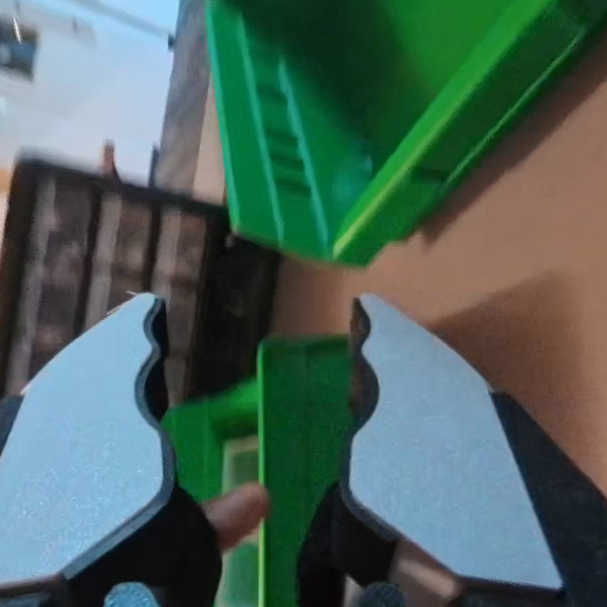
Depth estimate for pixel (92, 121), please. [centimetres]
449.8

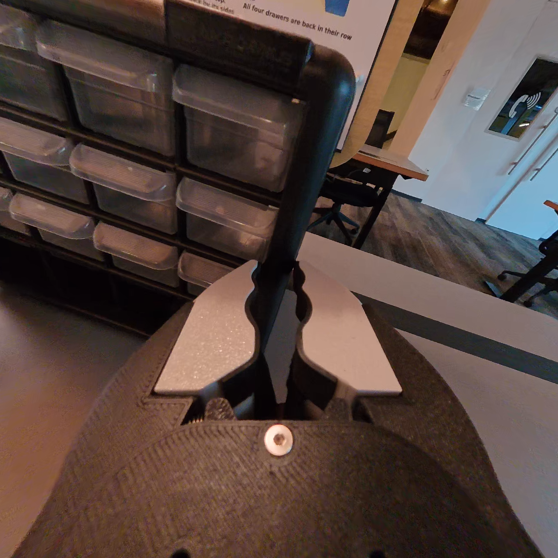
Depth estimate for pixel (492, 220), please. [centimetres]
396.1

